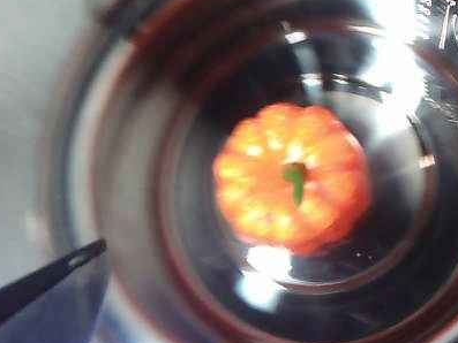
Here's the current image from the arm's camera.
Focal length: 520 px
To be level with the orange pumpkin, the gripper must still advance 4.4 in.
